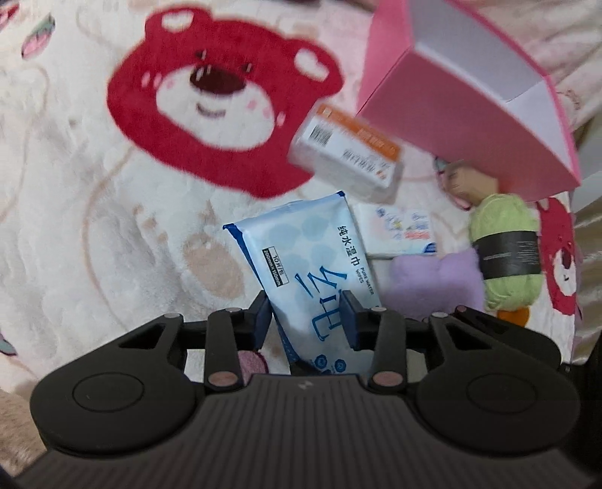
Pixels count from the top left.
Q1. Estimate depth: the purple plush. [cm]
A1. 22.7

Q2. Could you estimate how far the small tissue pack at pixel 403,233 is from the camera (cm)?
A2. 24.7

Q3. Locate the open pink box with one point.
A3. 470,113

